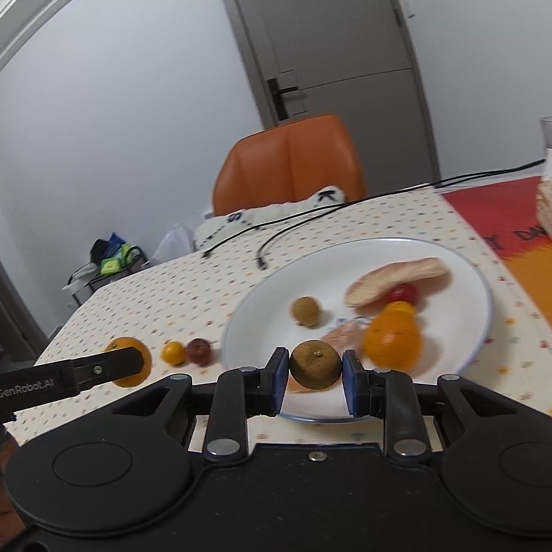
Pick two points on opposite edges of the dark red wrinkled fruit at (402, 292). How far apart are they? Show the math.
Real span ≈ 2.5 cm
Edges: (389, 291), (418, 295)
Span in the image = √((418 − 389)² + (295 − 291)²) = 29 px
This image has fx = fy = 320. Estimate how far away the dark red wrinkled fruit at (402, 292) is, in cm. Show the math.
Distance = focal length × real span / span in the image = 320 × 2.5 / 29 = 27.6 cm
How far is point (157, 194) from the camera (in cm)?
169.1
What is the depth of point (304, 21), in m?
1.248
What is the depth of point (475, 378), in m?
0.190
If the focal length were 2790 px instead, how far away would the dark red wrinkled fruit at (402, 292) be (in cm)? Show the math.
Distance = focal length × real span / span in the image = 2790 × 2.5 / 29 = 240.5 cm
